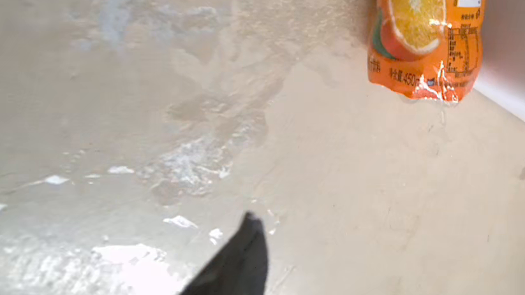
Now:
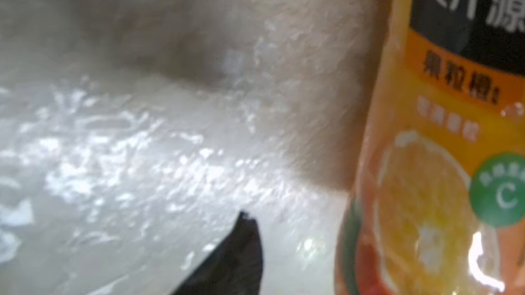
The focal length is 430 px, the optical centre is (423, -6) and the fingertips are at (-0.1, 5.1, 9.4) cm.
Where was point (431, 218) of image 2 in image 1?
out of view
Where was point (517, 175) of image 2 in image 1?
out of view
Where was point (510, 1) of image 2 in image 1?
out of view
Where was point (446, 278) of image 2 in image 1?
[423, 13]
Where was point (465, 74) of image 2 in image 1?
out of view
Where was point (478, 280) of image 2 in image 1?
[437, 12]
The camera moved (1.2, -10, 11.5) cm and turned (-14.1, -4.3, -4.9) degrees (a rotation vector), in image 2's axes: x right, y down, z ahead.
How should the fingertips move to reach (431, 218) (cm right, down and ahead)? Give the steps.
Same point in image 1: out of view, so can't triangulate
Estimated depth ~ 9.1 cm
Right of the camera ~ 0.2 cm
Down from the camera ~ 4.5 cm
From the fingertips = (right, down, depth) - fingertips = (0.2, 4.5, 9.1) - (-0.1, 5.1, 9.4) = (0.3, -0.6, -0.3) cm
Is that point where the fingertips would close? yes
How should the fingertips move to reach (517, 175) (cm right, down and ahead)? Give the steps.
Same point in image 1: out of view, so can't triangulate
Estimated depth ~ 8.6 cm
Right of the camera ~ 1.9 cm
Down from the camera ~ 3.4 cm
From the fingertips = (right, down, depth) - fingertips = (1.9, 3.4, 8.6) - (-0.1, 5.1, 9.4) = (2.0, -1.7, -0.8) cm
Is that point where the fingertips would close? no
